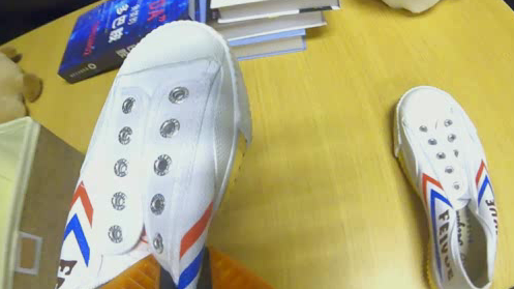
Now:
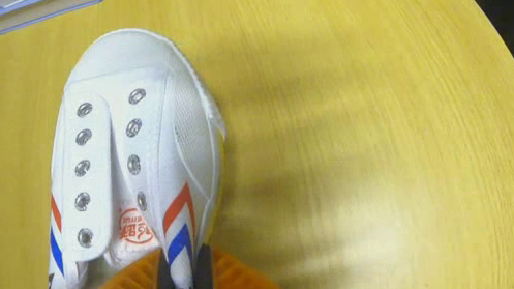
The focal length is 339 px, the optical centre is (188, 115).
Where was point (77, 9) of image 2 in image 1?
[285, 54]
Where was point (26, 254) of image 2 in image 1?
[278, 256]
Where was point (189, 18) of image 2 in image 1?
[389, 68]
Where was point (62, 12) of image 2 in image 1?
[268, 54]
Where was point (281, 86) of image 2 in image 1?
hidden
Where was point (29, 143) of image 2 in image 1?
[269, 161]
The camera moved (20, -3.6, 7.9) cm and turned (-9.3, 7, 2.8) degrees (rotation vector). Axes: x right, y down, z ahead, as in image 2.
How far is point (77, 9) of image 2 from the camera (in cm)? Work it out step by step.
Same point in image 1: (285, 54)
Lens distortion: too large to triangulate
Depth ≈ 36.4 cm
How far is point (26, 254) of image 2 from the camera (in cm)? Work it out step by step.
Same point in image 1: (278, 256)
Lens distortion: too large to triangulate
Depth ≈ 25.3 cm
